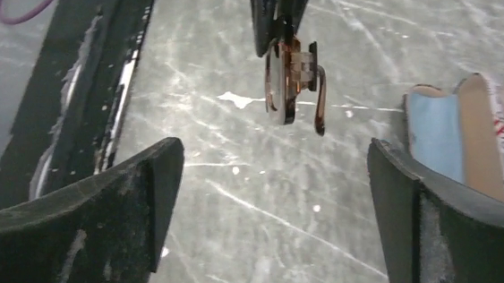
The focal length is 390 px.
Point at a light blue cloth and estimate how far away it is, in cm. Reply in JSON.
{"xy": [431, 111], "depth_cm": 43.3}
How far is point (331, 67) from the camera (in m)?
0.470
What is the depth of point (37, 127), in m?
0.433
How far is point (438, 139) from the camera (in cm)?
41.8
